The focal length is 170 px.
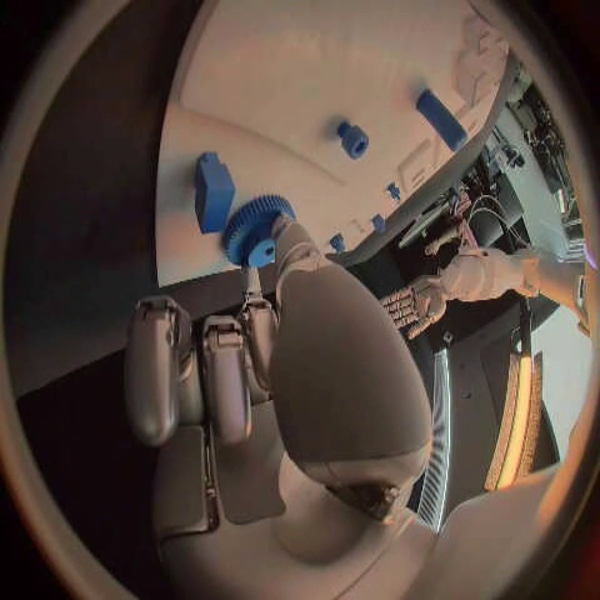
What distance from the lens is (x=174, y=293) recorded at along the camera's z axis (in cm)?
14.2

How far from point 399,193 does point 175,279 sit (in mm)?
277

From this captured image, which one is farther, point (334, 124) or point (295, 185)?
point (295, 185)

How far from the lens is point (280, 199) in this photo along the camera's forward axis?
11.4 centimetres

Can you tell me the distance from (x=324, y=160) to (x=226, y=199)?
73mm

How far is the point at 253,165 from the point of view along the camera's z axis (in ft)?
0.26

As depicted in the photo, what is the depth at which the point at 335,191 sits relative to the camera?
147mm

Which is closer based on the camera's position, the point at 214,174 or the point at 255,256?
the point at 214,174

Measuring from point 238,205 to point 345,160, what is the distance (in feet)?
0.27

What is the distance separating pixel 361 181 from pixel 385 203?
12.6cm

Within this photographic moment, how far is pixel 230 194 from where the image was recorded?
0.06m

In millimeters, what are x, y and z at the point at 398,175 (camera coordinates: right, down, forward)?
(137, -133, 177)

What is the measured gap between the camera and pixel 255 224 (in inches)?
4.33

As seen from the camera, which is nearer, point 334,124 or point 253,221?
point 334,124

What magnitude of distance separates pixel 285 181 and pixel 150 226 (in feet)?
0.29

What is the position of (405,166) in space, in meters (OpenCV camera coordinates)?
(0.133, -0.129, 0.153)

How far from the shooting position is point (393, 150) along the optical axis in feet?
0.40

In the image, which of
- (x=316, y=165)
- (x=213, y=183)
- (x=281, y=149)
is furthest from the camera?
(x=316, y=165)

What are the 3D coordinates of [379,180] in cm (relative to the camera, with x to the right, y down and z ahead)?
(9.9, -11.3, 16.6)

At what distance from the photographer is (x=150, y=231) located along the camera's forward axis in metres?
0.08

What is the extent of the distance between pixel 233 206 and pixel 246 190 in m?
0.01

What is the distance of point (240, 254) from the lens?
0.414 feet

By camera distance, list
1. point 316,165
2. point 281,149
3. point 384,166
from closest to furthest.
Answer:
point 281,149
point 316,165
point 384,166
